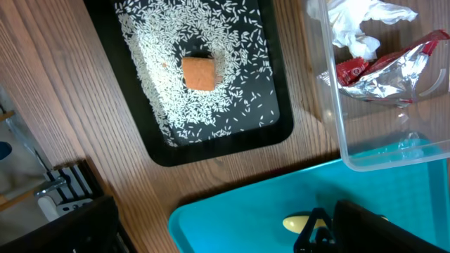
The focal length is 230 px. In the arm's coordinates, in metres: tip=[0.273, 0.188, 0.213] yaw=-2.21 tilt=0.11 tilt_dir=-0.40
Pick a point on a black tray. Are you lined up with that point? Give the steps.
Black tray: at (274, 133)
Going straight down, the gripper lands at: (229, 97)
Gap right in the picture: about 0.059 m
Gap up in the picture: about -0.044 m
Picture right, in the arm's axes = (cos(yaw), sin(yaw)) = (cos(-2.21), sin(-2.21)) = (-0.597, -0.803)
Picture up, in the arm's axes = (-sin(yaw), cos(yaw)) = (0.803, -0.597)
Move = gap right * picture right + gap up * picture up = 0.059 * (-0.597, -0.803) + (-0.044) * (0.803, -0.597) = (-0.071, -0.021) m
Target = tip + move = (0.273, 0.188) + (-0.071, -0.021) = (0.202, 0.167) m
Distance to move = sqrt((-0.071)^2 + (-0.021)^2) = 0.074 m
Lined up (within 0.02 m)? 0.074 >= 0.02, so no
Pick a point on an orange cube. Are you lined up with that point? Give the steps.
Orange cube: at (198, 73)
Going straight down, the gripper lands at: (229, 97)
Gap right in the picture: about -0.037 m
Gap up in the picture: about 0.033 m
Picture right, in the arm's axes = (cos(yaw), sin(yaw)) = (cos(-2.21), sin(-2.21)) = (-0.597, -0.803)
Picture up, in the arm's axes = (-sin(yaw), cos(yaw)) = (0.803, -0.597)
Move = gap right * picture right + gap up * picture up = -0.037 * (-0.597, -0.803) + 0.033 * (0.803, -0.597) = (0.049, 0.010) m
Target = tip + move = (0.273, 0.188) + (0.049, 0.010) = (0.322, 0.198) m
Distance to move = sqrt(0.049^2 + 0.010^2) = 0.050 m
Lined up (within 0.02 m)? 0.050 >= 0.02, so no
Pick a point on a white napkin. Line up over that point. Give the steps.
White napkin: at (356, 23)
Going straight down, the gripper lands at: (229, 97)
Gap right in the picture: about 0.125 m
Gap up in the picture: about 0.087 m
Picture right, in the arm's axes = (cos(yaw), sin(yaw)) = (cos(-2.21), sin(-2.21)) = (-0.597, -0.803)
Picture up, in the arm's axes = (-sin(yaw), cos(yaw)) = (0.803, -0.597)
Move = gap right * picture right + gap up * picture up = 0.125 * (-0.597, -0.803) + 0.087 * (0.803, -0.597) = (-0.005, -0.152) m
Target = tip + move = (0.273, 0.188) + (-0.005, -0.152) = (0.268, 0.036) m
Distance to move = sqrt((-0.005)^2 + (-0.152)^2) = 0.152 m
Lined up before the move (within 0.02 m)? 0.152 >= 0.02, so no
